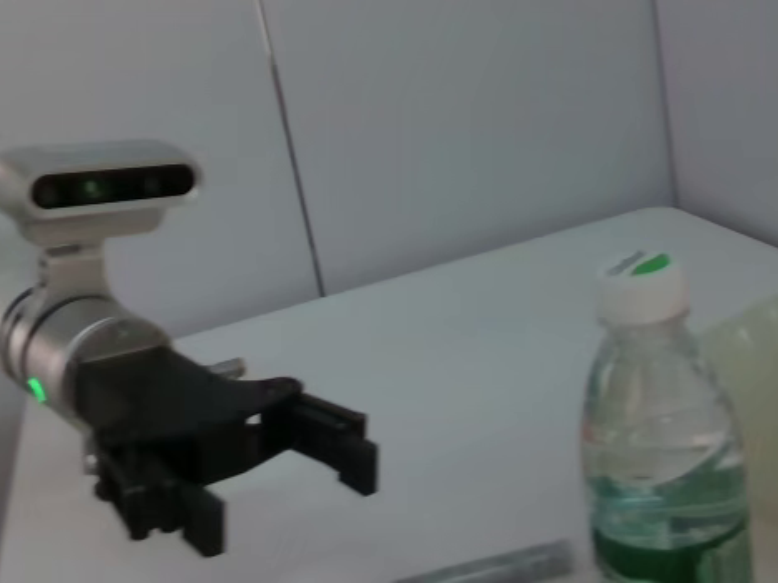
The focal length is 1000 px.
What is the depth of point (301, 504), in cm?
57.9
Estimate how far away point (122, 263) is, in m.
0.871
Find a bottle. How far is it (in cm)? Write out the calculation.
Location: (662, 442)
Edge pixels: (582, 428), (731, 413)
Span in the image = sqrt((731 - 582)^2 + (428 - 413)^2) = 150 px
Real span: about 5.3 cm
Distance = focal length * real span / span in the image = 1000 * 5.3 / 150 = 35.3 cm
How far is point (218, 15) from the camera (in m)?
0.850
